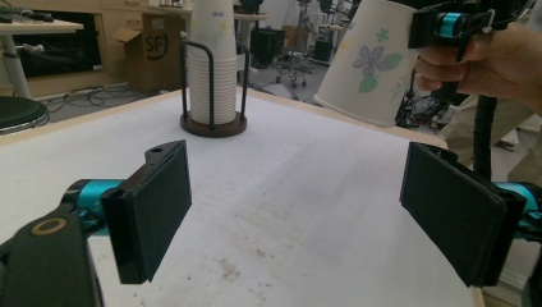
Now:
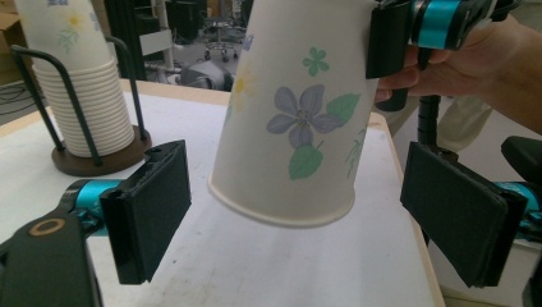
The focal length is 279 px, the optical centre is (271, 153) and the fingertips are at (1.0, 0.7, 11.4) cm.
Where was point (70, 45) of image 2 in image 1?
[217, 42]
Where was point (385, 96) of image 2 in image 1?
[436, 86]
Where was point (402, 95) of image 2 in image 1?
[451, 87]
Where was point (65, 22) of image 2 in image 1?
[219, 27]
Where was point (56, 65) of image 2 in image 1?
[208, 54]
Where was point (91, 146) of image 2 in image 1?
[211, 115]
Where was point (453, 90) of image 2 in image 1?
[497, 92]
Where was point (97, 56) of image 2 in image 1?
[230, 52]
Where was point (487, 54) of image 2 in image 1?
[521, 63]
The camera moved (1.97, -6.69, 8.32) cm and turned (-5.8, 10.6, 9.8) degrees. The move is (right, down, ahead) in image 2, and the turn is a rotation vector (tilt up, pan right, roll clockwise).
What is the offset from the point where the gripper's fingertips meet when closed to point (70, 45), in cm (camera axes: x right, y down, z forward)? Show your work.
Same point in image 1: (217, 42)
Lens distortion: small
Without the rotation = (217, 42) rotated by (5.8, -10.6, -9.8) degrees = (134, 16)
Disparity in x = 134 - 70 = 64 px
Pixels from centre = 134 - 271 = -137 px
Depth = (focal length × move right - pixels from centre × move ahead) / disparity = (279 × 1.97 - (-137) × 8.32) / 64 = (549.63 - (-1139.84)) / 64 = 1689.47 / 64 = 26.4 cm
Right of the camera ≈ -19.2 cm
Down from the camera ≈ -10.4 cm
Offset = (right, down, depth) - fingertips = (-19.2, -10.4, 26.4) - (1.0, 0.7, 11.4) = (-20.2, -11.1, 15.0) cm
Between the fingers? no
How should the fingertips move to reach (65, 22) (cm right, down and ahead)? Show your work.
Same point in image 1: (219, 27)
Lens distortion: small
Without the rotation = (219, 27) rotated by (5.8, -10.6, -9.8) degrees = (132, -1)
Disparity in x = 132 - 65 = 67 px
Pixels from centre = 132 - 271 = -139 px
Depth = (focal length × move right - pixels from centre × move ahead) / disparity = (279 × 1.97 - (-139) × 8.32) / 67 = (549.63 - (-1156.48)) / 67 = 1706.11 / 67 = 25.5 cm
Right of the camera ≈ -19.0 cm
Down from the camera ≈ -12.2 cm
Offset = (right, down, depth) - fingertips = (-19.0, -12.2, 25.5) - (1.0, 0.7, 11.4) = (-20.0, -12.9, 14.1) cm
Between the fingers? no
